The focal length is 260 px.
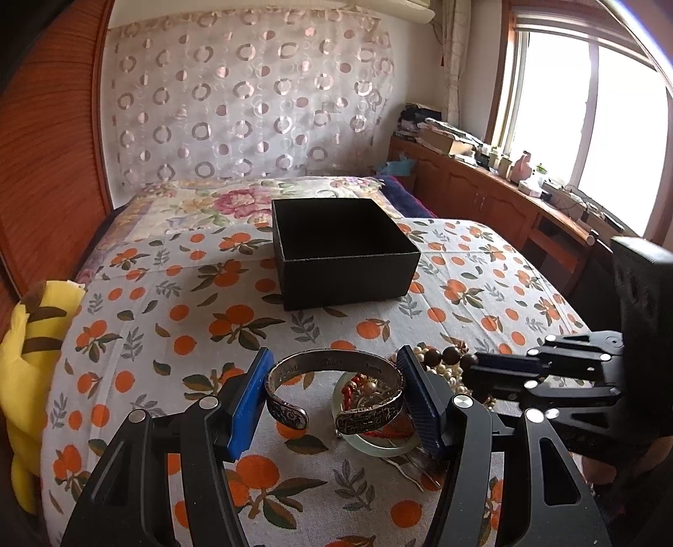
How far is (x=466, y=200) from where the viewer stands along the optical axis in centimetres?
143.3

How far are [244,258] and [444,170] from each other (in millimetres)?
1716

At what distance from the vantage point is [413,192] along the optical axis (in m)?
1.91

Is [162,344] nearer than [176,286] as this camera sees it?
Yes

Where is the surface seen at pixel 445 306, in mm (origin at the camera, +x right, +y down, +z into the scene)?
(119, 21, 263)

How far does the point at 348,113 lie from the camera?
5.785ft

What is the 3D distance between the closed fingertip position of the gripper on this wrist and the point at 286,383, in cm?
7.1

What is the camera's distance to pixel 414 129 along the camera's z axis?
1.81 m

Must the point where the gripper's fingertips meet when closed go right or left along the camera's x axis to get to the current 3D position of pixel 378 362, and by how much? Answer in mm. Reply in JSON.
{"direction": "right", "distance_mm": 21}

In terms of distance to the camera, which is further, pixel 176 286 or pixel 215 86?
pixel 215 86

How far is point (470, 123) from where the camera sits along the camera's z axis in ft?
5.26

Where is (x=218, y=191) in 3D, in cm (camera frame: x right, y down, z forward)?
(-58.0, -46.5, 111.8)

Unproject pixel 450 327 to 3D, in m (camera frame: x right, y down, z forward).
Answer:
(0.115, 0.041, 0.240)

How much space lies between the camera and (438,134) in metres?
1.54

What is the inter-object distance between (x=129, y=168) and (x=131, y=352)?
7.040 ft

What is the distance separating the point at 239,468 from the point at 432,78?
271.3 cm

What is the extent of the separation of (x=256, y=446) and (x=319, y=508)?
5.8 cm

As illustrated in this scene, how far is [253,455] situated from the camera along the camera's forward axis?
13.4 cm

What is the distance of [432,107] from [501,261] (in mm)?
2146

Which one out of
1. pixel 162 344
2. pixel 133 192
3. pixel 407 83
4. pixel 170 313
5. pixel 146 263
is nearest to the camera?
pixel 162 344

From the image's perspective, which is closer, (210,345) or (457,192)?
(210,345)

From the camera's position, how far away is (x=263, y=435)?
14.6cm

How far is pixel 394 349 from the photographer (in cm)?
21.5

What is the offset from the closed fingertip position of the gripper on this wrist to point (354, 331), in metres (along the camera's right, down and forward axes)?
(0.016, 0.005, 0.095)

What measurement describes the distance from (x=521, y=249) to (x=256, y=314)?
1418mm

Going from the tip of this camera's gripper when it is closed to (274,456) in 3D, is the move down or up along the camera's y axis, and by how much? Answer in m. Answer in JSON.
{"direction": "down", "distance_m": 0.074}

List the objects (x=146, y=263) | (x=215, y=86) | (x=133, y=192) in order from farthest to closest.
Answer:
(x=133, y=192) > (x=215, y=86) > (x=146, y=263)
